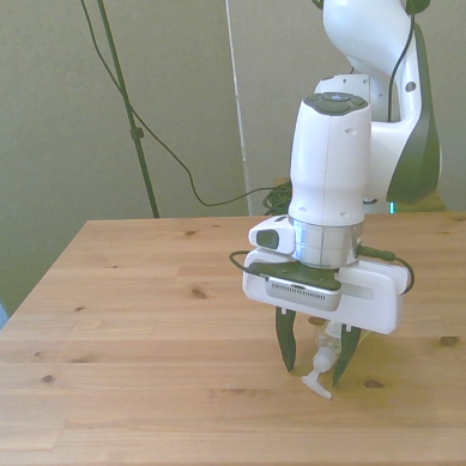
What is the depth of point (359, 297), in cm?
53.7
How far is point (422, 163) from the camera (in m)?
0.539
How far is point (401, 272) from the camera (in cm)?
52.2
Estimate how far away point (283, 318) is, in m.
0.601
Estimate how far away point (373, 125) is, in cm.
56.6
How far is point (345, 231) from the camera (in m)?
0.509
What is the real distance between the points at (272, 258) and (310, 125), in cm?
16.6
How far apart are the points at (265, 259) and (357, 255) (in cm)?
11.5
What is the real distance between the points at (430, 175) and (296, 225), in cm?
17.2
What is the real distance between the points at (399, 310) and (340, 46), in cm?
38.3
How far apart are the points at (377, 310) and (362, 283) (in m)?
0.036
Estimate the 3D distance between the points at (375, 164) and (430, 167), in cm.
6.3
